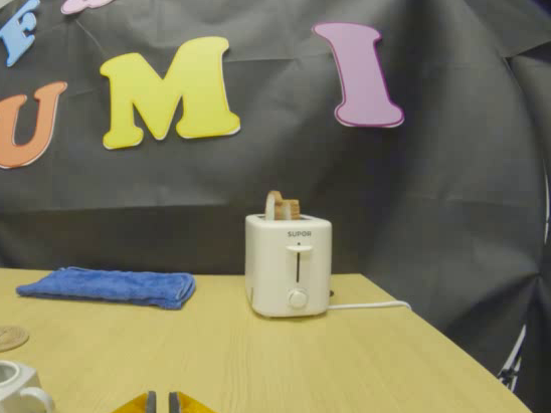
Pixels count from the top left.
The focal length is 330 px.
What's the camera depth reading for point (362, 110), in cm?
63.4
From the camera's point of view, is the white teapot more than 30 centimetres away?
no white teapot in view
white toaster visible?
yes
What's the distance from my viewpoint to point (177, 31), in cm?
72.5
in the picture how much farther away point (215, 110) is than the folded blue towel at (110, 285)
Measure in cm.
17.5
